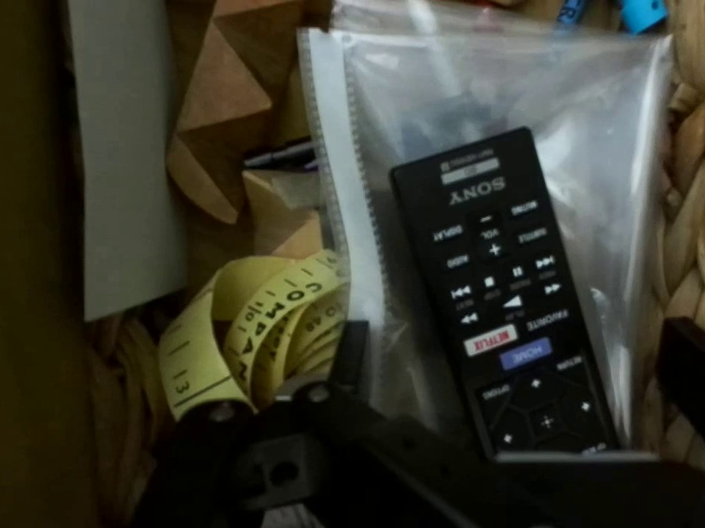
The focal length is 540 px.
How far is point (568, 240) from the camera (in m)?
0.175
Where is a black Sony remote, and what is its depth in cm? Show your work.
Location: (504, 293)
Endpoints: (438, 327), (574, 287)
Size in the image = √((574 - 438)² + (327 - 287)²) = 142 px
Physical size ≈ 4.2 cm
Depth = focal length × physical size / size in the image = 540 × 4.2 / 142 = 16.0 cm
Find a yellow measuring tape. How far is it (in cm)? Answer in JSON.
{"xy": [196, 359], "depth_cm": 13.5}
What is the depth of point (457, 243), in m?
0.152
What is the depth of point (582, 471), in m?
0.093
